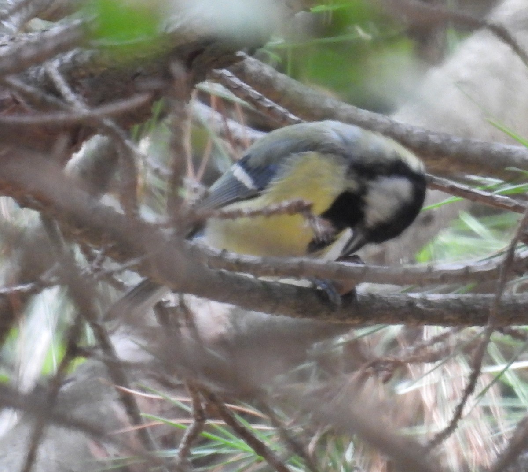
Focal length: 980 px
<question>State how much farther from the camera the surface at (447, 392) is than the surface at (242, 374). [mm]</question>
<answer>roughly 220 mm</answer>
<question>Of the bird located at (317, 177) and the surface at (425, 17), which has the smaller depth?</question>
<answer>the surface at (425, 17)</answer>
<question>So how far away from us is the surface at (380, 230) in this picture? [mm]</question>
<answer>roughly 348 mm</answer>
